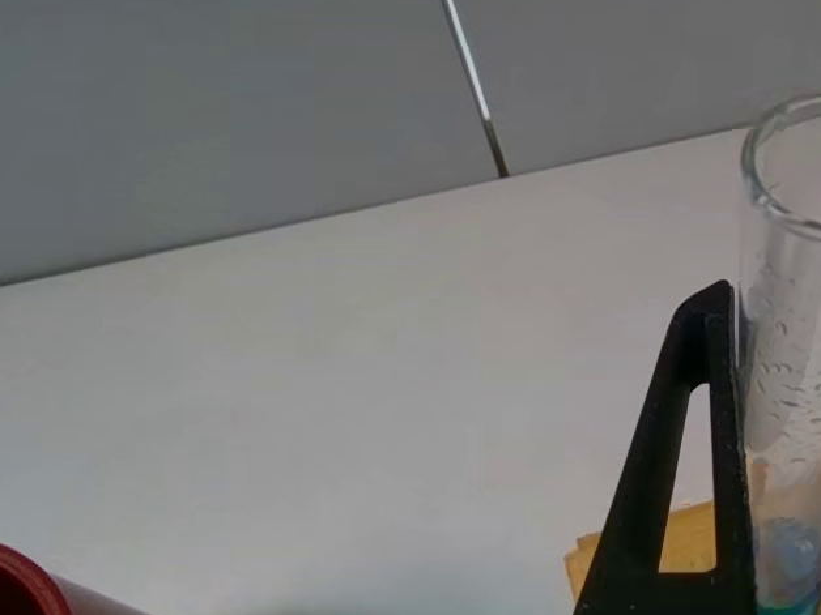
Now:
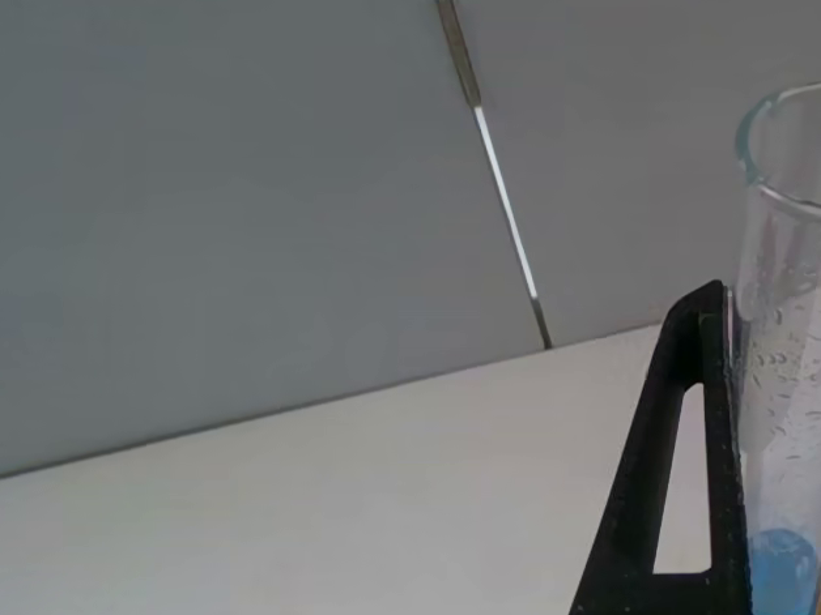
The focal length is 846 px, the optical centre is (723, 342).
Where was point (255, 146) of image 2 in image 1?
out of view
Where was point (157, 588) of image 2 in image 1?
[0, 457]
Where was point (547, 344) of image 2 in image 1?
[502, 170]
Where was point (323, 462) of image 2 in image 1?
[220, 309]
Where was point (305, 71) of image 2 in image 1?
out of view
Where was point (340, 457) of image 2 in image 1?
[241, 303]
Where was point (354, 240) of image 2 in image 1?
out of view
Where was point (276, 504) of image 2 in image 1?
[158, 358]
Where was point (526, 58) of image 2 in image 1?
out of view
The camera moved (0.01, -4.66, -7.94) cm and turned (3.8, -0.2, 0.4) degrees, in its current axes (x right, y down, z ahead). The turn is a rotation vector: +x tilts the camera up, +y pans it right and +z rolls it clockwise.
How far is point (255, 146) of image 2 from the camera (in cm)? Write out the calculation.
In image 1: out of view, so can't triangulate
Estimated depth: about 28.7 cm
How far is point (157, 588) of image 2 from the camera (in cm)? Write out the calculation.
In image 1: (0, 457)
Lens distortion: too large to triangulate
Estimated depth: about 35.7 cm
